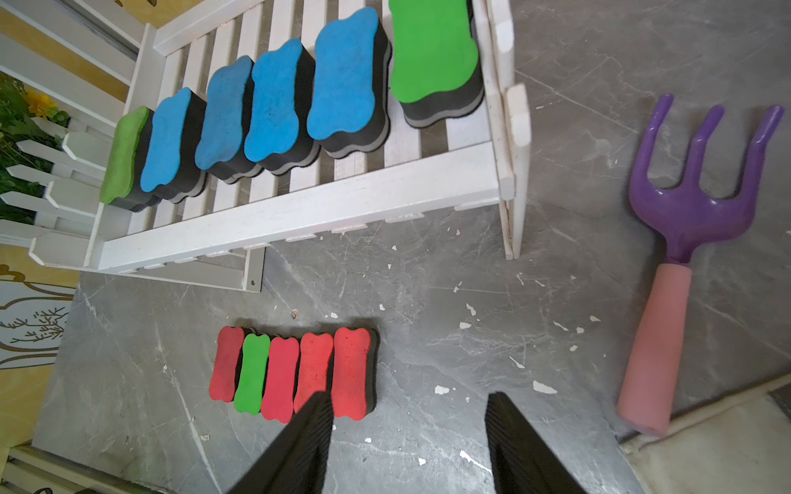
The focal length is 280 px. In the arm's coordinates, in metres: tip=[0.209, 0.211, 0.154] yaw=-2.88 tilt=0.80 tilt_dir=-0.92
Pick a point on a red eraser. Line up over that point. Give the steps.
Red eraser: at (284, 348)
Going straight down, the gripper lands at: (471, 361)
Gap right in the picture ≈ -0.179 m
Gap up in the picture ≈ 0.004 m
Picture right, in the arm's axes = (cos(yaw), sin(yaw)) = (cos(-2.88), sin(-2.88)) = (-0.966, -0.259)
Picture up, in the arm's axes = (-sin(yaw), cos(yaw)) = (0.259, -0.966)
Move = gap right · picture right + gap up · picture up = -0.179 · (-0.966, -0.259) + 0.004 · (0.259, -0.966) = (0.174, 0.042) m
Goal = tip + move = (0.209, 0.211) + (0.174, 0.042) = (0.383, 0.253) m
Length of the move = √(0.174² + 0.042²) = 0.179 m
Lined up before the move (within 0.02 m)? 0.179 ≥ 0.02, so no
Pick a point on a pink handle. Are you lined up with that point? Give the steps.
Pink handle: at (652, 371)
Going straight down, the gripper lands at: (471, 361)
Gap right in the picture ≈ 0.115 m
Gap up in the picture ≈ 0.002 m
Picture right, in the arm's axes = (cos(yaw), sin(yaw)) = (cos(-2.88), sin(-2.88)) = (-0.966, -0.259)
Picture up, in the arm's axes = (-sin(yaw), cos(yaw)) = (0.259, -0.966)
Move = gap right · picture right + gap up · picture up = 0.115 · (-0.966, -0.259) + 0.002 · (0.259, -0.966) = (-0.111, -0.032) m
Goal = tip + move = (0.209, 0.211) + (-0.111, -0.032) = (0.098, 0.179) m
Length of the move = √((-0.111)² + (-0.032)²) = 0.116 m
Lined up (within 0.02 m)? 0.116 ≥ 0.02, so no
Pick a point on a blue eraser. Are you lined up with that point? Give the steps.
Blue eraser: at (281, 146)
Going straight down, the gripper lands at: (471, 361)
Gap right in the picture ≈ -0.072 m
Gap up in the picture ≈ 0.111 m
Picture right, in the arm's axes = (cos(yaw), sin(yaw)) = (cos(-2.88), sin(-2.88)) = (-0.966, -0.259)
Picture up, in the arm's axes = (-sin(yaw), cos(yaw)) = (0.259, -0.966)
Move = gap right · picture right + gap up · picture up = -0.072 · (-0.966, -0.259) + 0.111 · (0.259, -0.966) = (0.098, -0.089) m
Goal = tip + move = (0.209, 0.211) + (0.098, -0.089) = (0.307, 0.122) m
Length of the move = √(0.098² + (-0.089)²) = 0.132 m
Lined up (within 0.02 m)? 0.132 ≥ 0.02, so no
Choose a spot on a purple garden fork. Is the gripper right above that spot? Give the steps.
Purple garden fork: at (693, 218)
Going straight down, the gripper lands at: (471, 361)
Gap right in the picture ≈ 0.160 m
Gap up in the picture ≈ 0.097 m
Picture right, in the arm's axes = (cos(yaw), sin(yaw)) = (cos(-2.88), sin(-2.88)) = (-0.966, -0.259)
Picture up, in the arm's axes = (-sin(yaw), cos(yaw)) = (0.259, -0.966)
Move = gap right · picture right + gap up · picture up = 0.160 · (-0.966, -0.259) + 0.097 · (0.259, -0.966) = (-0.129, -0.135) m
Goal = tip + move = (0.209, 0.211) + (-0.129, -0.135) = (0.080, 0.076) m
Length of the move = √((-0.129)² + (-0.135)²) = 0.187 m
Lined up (within 0.02 m)? 0.187 ≥ 0.02, so no
